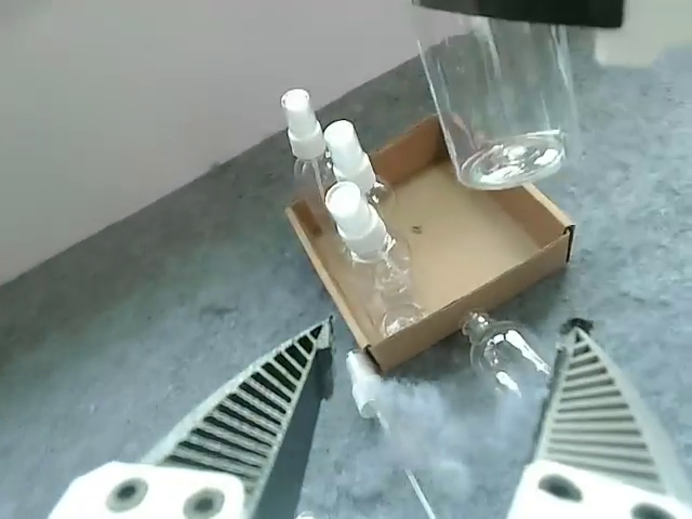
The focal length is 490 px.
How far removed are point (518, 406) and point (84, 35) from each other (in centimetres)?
43.7

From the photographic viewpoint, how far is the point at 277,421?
0.099 metres

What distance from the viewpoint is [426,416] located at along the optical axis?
0.992 feet

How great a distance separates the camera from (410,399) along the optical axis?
1.022ft

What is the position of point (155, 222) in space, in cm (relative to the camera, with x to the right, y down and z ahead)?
(-19.0, -3.6, 49.0)

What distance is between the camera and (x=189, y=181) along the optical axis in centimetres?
50.9

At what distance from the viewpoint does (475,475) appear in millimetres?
276

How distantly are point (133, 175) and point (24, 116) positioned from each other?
10.9 cm

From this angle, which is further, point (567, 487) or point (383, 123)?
point (383, 123)

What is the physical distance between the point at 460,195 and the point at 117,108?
0.326 metres

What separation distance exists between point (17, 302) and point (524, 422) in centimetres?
48.1

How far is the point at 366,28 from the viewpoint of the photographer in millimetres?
500

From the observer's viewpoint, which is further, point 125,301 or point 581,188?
point 125,301

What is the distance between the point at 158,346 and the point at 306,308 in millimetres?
131

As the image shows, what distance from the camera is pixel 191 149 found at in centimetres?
51.7

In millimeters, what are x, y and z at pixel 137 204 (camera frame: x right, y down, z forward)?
(-218, -56, 515)

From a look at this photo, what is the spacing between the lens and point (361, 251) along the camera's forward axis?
0.265 metres

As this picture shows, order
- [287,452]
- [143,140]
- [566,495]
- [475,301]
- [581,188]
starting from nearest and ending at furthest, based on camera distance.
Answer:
[566,495] < [287,452] < [475,301] < [581,188] < [143,140]

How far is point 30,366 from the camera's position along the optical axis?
436 millimetres

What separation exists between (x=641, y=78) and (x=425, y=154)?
179 millimetres

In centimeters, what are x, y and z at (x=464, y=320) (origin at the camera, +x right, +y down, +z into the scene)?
(7.9, 4.1, 32.3)

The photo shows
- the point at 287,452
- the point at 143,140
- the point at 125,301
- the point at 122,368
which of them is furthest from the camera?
the point at 143,140
